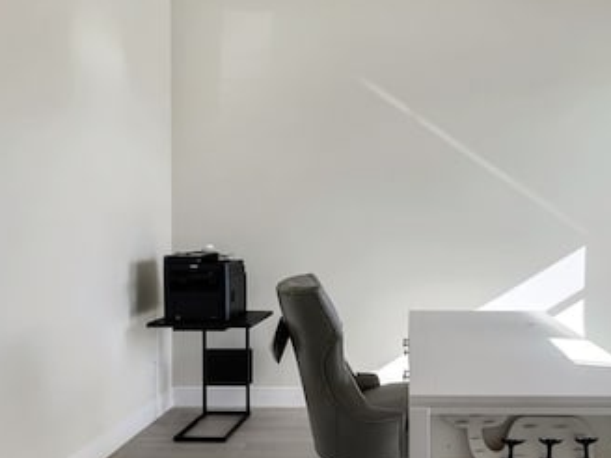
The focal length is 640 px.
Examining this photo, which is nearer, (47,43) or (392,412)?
(392,412)

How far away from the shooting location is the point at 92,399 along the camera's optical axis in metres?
3.49

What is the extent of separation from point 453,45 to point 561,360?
2.93 meters

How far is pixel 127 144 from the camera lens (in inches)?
154

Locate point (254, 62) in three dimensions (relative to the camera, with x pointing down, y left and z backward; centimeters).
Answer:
(-112, 32, -445)

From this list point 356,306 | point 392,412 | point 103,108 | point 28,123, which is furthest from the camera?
point 356,306

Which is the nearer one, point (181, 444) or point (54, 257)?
point (54, 257)

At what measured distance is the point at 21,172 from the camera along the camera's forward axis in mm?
2891

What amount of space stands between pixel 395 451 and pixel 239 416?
2.03 meters

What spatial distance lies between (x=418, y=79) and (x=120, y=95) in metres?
1.85

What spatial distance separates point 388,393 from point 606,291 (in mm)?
2115

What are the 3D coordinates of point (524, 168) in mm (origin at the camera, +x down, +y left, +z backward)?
(-407, -1469, -4145)

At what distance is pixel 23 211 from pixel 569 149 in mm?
3180

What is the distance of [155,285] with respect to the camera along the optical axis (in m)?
4.30

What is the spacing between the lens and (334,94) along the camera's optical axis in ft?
14.3

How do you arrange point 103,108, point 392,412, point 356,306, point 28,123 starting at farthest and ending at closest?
point 356,306, point 103,108, point 28,123, point 392,412

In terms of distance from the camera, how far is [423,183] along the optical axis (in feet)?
14.0

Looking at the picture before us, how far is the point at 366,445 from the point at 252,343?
6.94ft

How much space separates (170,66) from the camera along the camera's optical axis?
452 centimetres

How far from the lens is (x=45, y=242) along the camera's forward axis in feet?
10.1

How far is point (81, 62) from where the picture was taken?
11.1 feet

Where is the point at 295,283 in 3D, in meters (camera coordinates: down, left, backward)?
(0.21, 0.03, -2.46)

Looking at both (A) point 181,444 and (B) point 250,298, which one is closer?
(A) point 181,444
